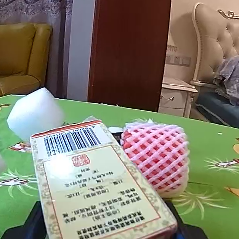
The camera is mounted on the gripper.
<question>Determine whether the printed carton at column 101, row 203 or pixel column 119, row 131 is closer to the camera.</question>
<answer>printed carton at column 101, row 203</answer>
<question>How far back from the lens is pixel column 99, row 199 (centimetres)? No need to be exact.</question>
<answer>10</answer>
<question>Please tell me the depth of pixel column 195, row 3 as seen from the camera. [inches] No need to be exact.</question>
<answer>74</answer>
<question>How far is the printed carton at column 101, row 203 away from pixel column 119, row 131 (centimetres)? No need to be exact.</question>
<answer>24</answer>
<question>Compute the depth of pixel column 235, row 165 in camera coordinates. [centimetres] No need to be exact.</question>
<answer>35</answer>
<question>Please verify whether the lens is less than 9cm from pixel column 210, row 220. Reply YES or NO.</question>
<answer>NO.</answer>
